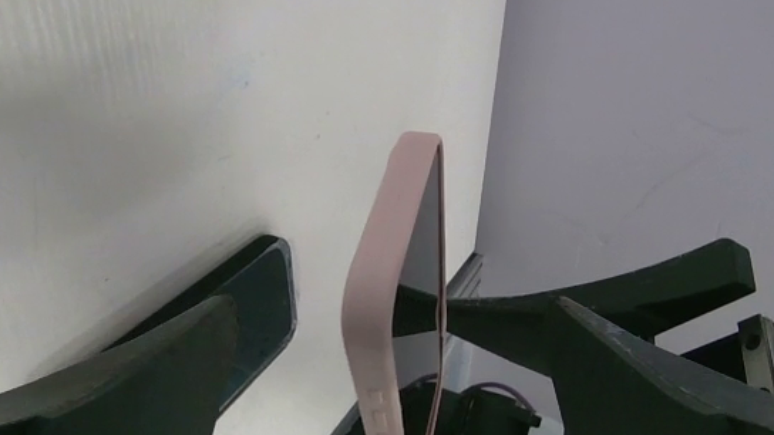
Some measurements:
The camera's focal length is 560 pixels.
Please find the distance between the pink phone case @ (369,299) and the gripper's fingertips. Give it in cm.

about 2.4cm

